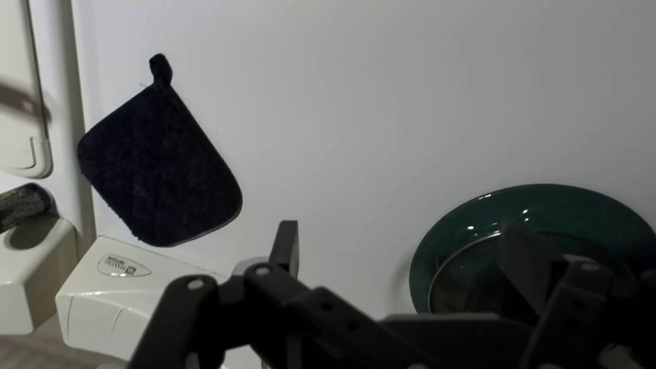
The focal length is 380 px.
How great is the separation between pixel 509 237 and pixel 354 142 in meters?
0.22

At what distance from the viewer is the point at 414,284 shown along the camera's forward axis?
0.41m

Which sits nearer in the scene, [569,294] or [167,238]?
[569,294]

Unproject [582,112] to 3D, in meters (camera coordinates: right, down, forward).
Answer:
(0.206, -0.061, 0.307)

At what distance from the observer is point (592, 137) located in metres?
0.31

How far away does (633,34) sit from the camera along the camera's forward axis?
0.28 m

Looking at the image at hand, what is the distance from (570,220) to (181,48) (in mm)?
389

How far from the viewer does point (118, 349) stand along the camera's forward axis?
47.7 cm

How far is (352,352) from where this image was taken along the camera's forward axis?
77 mm

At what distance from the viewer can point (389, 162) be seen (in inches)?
14.33

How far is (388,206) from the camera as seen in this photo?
1.266 ft

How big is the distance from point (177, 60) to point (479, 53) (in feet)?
0.90

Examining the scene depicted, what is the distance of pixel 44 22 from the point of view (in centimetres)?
37.5

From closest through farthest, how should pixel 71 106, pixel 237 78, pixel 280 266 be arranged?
pixel 280 266
pixel 237 78
pixel 71 106

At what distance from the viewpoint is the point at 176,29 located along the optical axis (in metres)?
0.35

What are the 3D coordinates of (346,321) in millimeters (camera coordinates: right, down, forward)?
(4, 30, 85)

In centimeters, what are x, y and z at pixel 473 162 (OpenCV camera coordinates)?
(13.1, -2.3, 34.5)

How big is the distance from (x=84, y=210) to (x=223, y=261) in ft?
0.63

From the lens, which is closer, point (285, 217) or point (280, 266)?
point (280, 266)

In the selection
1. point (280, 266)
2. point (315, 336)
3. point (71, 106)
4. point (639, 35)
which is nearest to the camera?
point (315, 336)

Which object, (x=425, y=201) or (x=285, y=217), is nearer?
(x=425, y=201)

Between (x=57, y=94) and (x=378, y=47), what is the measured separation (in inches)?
13.81

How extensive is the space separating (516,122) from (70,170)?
49.5cm
